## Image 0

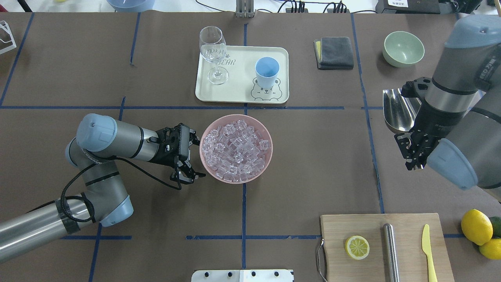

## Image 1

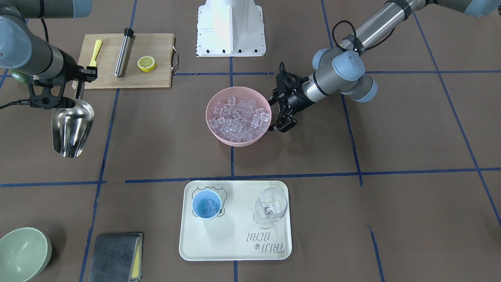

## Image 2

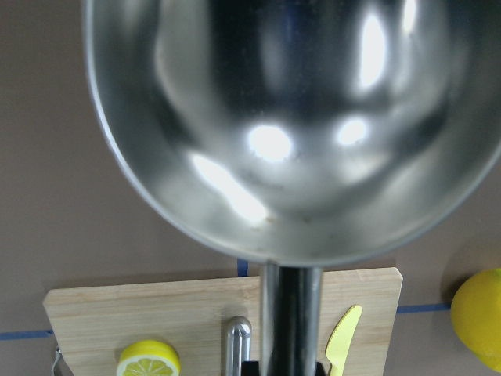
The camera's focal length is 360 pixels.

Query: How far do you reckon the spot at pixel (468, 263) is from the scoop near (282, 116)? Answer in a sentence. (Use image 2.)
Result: That's roughly 31.4 cm.
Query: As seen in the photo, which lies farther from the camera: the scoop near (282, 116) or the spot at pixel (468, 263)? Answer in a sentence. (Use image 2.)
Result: The spot at pixel (468, 263), it's more distant.
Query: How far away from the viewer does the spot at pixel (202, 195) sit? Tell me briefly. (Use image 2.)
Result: Roughly 12.0 cm.
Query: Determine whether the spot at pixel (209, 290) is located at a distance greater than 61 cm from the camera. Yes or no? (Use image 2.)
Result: No
